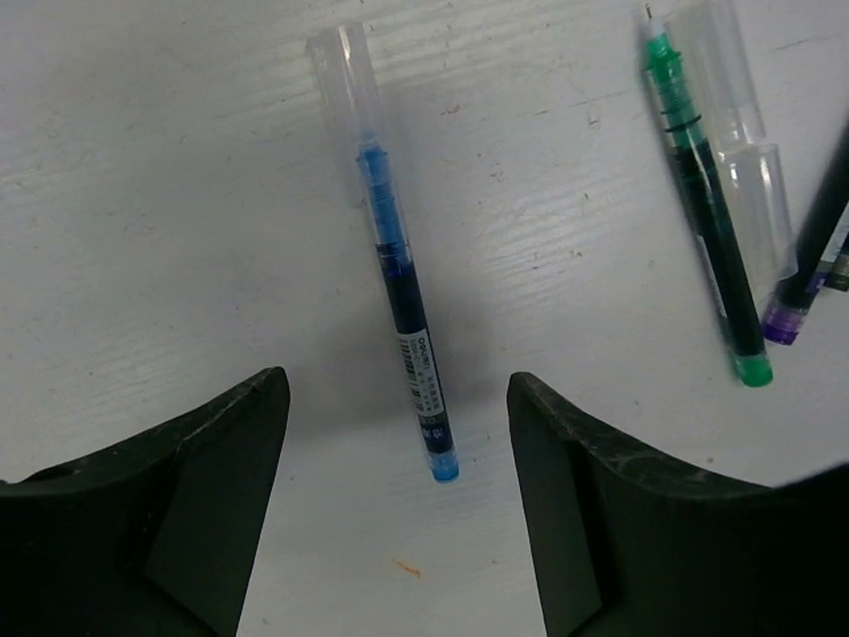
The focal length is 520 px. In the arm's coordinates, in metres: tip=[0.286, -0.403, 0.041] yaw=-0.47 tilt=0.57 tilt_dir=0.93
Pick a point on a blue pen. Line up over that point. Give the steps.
Blue pen: pixel (337, 49)
Where the gripper would land: (391, 354)
Offset right in the image ~ -0.014 m
Offset up in the image ~ 0.088 m
Image right, in the arm's axes = (cos(yaw), sin(yaw)) = (cos(-0.47), sin(-0.47)) = (0.892, -0.453)
Image up, in the arm's axes = (-sin(yaw), cos(yaw)) = (0.453, 0.892)
Move = offset right * image right + offset up * image up = -0.014 * (0.892, -0.453) + 0.088 * (0.453, 0.892) = (0.027, 0.085) m
New position = tip + move = (0.286, -0.403) + (0.027, 0.085) = (0.313, -0.318) m
Distance to move = sqrt(0.027**2 + 0.085**2) = 0.089 m
Lined up to begin with (within 0.02 m)? 0.089 >= 0.02, so no
